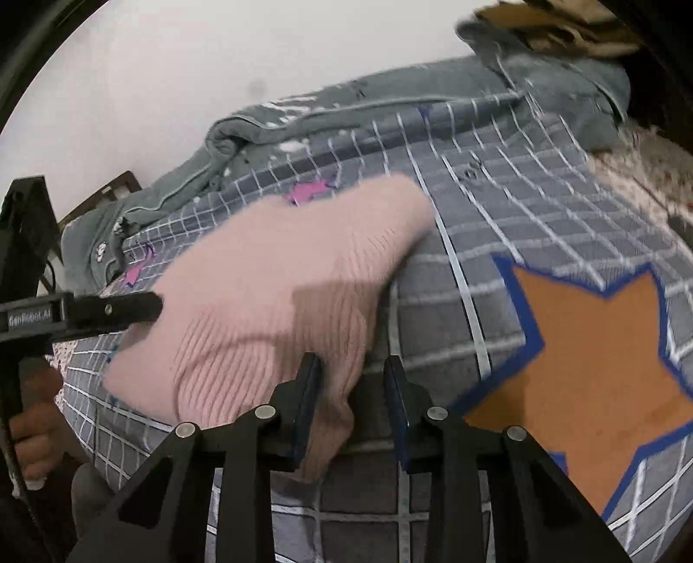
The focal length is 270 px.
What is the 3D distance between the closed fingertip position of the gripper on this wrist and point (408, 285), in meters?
0.06

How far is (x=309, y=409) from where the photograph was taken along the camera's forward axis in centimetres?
8.7

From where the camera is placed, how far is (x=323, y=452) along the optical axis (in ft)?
0.32

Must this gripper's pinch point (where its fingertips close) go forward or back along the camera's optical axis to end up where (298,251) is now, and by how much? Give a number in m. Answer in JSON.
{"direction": "forward", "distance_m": 0.033}

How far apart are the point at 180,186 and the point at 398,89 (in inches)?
21.63

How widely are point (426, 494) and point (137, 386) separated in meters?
0.16

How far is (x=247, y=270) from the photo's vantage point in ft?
0.53

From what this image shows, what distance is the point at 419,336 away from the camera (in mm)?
133

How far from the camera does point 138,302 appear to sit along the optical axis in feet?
0.41

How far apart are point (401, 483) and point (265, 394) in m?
0.07

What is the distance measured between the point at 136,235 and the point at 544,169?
0.86m

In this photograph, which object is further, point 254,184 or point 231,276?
point 254,184

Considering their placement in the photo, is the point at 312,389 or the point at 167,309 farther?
the point at 167,309

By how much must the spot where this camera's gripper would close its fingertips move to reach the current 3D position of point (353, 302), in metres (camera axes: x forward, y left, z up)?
(0.002, 0.000, 0.033)

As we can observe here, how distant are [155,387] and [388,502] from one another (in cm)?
13.0

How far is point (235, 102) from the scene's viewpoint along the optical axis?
27.91 inches

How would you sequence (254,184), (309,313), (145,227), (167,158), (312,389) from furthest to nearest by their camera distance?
(167,158), (145,227), (254,184), (309,313), (312,389)

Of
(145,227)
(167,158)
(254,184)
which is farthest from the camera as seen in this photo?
(167,158)

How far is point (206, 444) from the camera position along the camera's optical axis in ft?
0.21

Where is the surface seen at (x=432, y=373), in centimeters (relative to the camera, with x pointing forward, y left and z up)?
(11.8, -3.8, -3.7)

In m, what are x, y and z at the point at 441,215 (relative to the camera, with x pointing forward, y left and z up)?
(0.227, -0.082, 0.073)

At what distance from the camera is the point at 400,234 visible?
0.16 m

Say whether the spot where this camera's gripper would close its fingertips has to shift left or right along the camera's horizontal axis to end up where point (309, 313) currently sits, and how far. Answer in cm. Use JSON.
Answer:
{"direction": "left", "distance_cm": 2.2}

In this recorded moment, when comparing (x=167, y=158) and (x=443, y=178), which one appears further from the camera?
(x=167, y=158)

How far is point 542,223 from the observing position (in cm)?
17.2

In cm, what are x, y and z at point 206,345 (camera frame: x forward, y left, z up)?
(12.0, 7.4, -2.6)

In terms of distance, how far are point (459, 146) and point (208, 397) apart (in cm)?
47.9
